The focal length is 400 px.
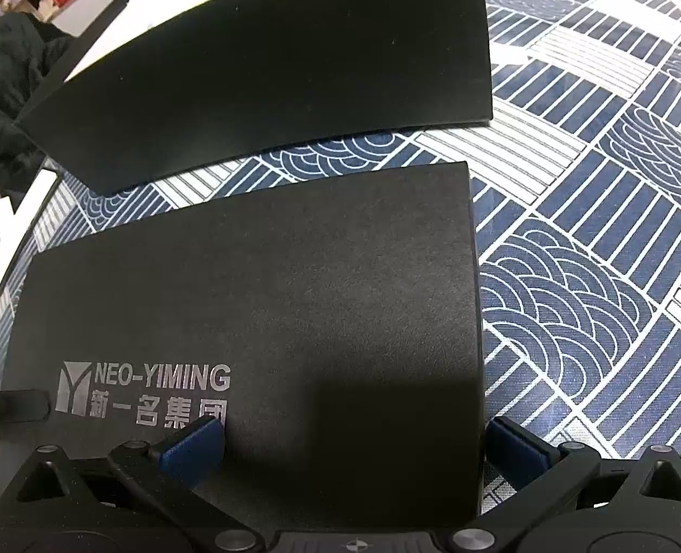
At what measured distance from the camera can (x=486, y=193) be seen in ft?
0.660

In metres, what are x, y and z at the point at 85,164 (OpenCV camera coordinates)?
(-0.200, -0.094, 0.266)

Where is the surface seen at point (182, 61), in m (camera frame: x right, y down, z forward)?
(-0.086, -0.119, 0.186)

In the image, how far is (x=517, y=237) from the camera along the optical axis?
18.6cm

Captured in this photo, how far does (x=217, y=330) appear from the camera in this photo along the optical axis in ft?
0.513

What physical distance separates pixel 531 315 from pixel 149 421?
174mm

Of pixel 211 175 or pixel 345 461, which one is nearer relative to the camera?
pixel 345 461

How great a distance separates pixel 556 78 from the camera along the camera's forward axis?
223 mm

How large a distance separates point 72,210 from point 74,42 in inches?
6.53

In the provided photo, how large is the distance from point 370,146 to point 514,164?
8.5cm

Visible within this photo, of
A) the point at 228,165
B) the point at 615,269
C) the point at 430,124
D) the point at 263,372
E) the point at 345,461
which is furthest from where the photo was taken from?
the point at 228,165

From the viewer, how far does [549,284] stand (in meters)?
0.172

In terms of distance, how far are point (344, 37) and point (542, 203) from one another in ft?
0.424

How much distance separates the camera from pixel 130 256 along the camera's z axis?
0.636 feet

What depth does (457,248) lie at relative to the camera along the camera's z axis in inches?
5.53

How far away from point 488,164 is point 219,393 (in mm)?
178

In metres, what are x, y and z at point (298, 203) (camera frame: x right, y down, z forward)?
(-0.018, -0.031, 0.170)

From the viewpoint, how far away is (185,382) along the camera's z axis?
151mm

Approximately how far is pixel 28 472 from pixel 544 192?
0.236 m

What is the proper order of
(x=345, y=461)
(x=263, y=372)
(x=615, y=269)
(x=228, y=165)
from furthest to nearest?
1. (x=228, y=165)
2. (x=615, y=269)
3. (x=263, y=372)
4. (x=345, y=461)

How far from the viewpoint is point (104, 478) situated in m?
0.074

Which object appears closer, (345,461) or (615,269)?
(345,461)

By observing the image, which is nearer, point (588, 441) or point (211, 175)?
point (588, 441)
